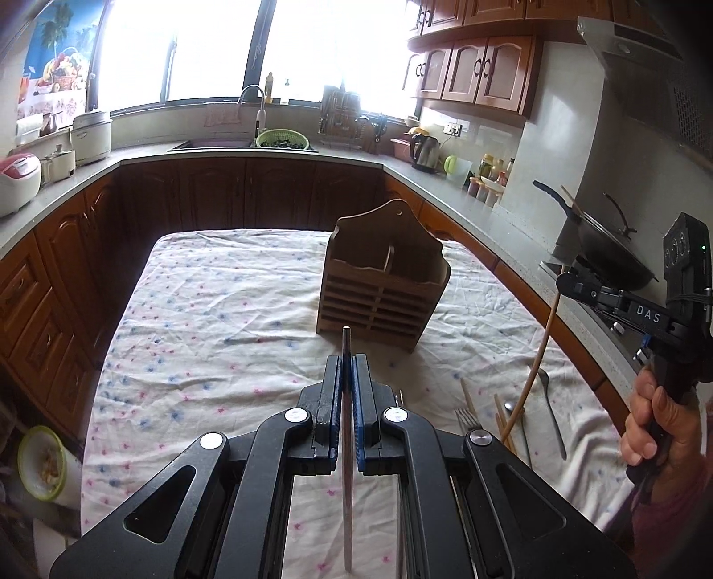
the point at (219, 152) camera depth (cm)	111.0
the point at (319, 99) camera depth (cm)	164.7
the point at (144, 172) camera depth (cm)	102.9
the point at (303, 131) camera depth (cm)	160.0
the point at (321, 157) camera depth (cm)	126.8
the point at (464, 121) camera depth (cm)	142.1
